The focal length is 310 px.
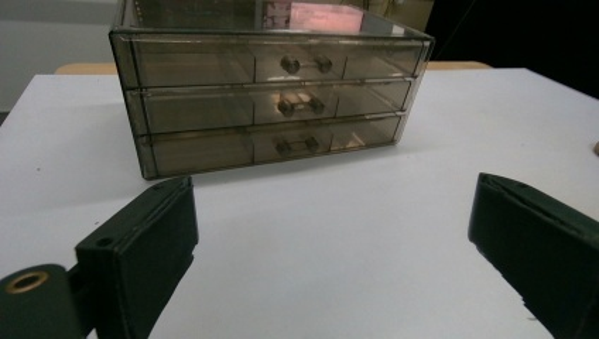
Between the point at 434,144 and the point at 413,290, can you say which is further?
the point at 434,144

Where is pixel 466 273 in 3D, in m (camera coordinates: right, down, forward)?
(0.108, 0.067, 0.197)

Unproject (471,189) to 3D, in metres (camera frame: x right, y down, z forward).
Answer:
(0.151, 0.018, 0.270)

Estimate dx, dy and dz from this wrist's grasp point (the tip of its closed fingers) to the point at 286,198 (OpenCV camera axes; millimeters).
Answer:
(-20, 14, 116)

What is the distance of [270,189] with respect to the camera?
0.235 meters

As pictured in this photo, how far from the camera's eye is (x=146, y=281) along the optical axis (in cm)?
6.6

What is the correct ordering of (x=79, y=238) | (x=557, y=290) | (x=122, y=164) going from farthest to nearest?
(x=122, y=164), (x=79, y=238), (x=557, y=290)

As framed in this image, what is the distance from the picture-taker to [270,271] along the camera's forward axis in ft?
0.588

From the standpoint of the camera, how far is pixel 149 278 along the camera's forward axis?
67 millimetres

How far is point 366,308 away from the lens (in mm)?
170

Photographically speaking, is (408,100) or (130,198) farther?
(408,100)

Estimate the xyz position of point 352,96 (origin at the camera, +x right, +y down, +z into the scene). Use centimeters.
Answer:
(4.3, -6.0, 25.4)

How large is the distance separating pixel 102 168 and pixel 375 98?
8.82 inches

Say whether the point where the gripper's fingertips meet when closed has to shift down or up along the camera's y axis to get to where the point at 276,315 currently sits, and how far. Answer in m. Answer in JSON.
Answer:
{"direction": "down", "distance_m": 0.069}

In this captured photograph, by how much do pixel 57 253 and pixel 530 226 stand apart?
0.217m

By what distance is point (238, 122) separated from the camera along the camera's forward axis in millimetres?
225

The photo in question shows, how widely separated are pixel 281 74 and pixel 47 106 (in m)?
0.235

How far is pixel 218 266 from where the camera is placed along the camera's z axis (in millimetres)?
177

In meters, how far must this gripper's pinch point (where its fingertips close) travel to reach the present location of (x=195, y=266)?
0.104

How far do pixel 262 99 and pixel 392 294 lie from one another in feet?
0.505

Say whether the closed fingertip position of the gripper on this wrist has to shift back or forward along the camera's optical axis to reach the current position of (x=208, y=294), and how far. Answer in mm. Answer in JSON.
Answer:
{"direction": "forward", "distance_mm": 50}

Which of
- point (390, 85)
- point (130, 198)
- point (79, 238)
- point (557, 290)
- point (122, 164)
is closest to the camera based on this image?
point (557, 290)

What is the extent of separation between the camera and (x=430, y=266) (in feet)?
0.649

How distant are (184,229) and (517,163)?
350 millimetres

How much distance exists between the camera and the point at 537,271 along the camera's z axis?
0.231 feet

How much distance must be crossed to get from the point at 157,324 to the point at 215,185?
104mm
